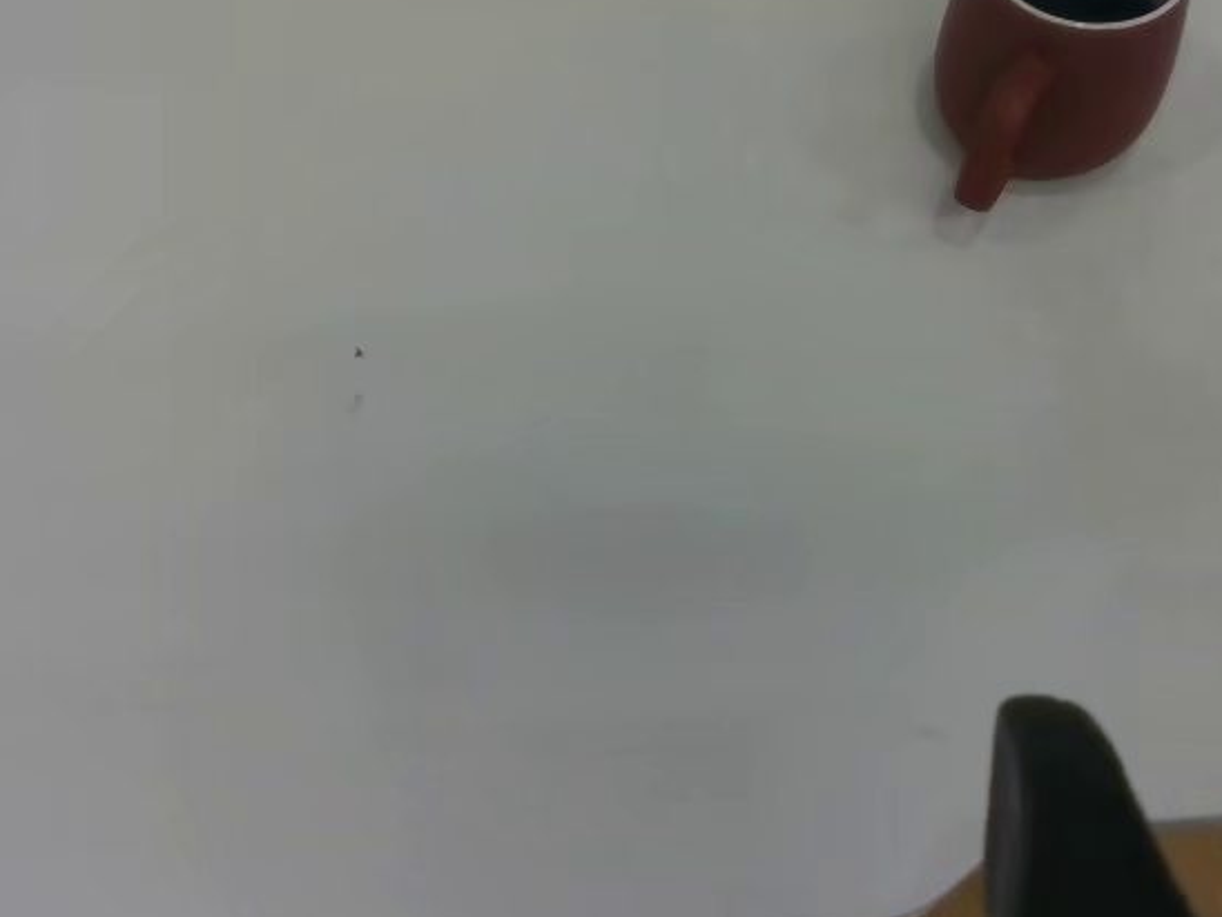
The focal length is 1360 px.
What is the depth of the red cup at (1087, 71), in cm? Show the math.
Real size ≈ 9.3 cm
Edge pixels: (935, 71), (1171, 71)
Size in the image = 1171 - 935 = 236 px
Distance = focal length * real size / size in the image = 1360 * 9.3 / 236 = 53.6 cm
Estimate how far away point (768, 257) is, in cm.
57.2
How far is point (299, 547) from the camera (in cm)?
51.8
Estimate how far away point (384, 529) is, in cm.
52.1
